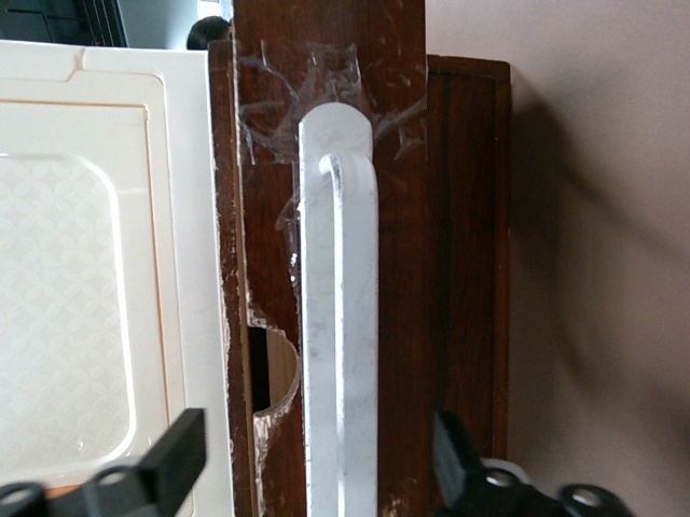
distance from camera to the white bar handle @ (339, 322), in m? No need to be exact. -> I'd say 0.15 m.
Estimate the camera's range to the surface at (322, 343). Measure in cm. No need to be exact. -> 15 cm, roughly.
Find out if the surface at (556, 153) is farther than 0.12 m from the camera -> yes
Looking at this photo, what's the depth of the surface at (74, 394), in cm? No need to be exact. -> That's 27 cm.
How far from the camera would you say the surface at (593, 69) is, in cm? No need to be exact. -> Around 24 cm.
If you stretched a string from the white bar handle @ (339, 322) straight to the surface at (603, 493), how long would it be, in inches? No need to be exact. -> My estimate is 3 in.
